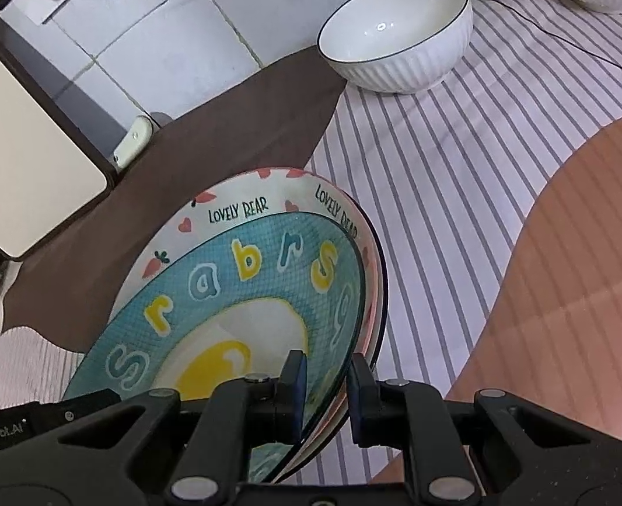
pixel (534, 181) range from camera:
21.0 cm
dist pixel (242, 18) to pixel (139, 287):
28.1 cm
lens-to-pixel (327, 83) distance:
35.3 cm
farther from camera (pixel (340, 463) vs pixel (242, 18)):
pixel (242, 18)
pixel (139, 287) camera depth:
27.6 cm
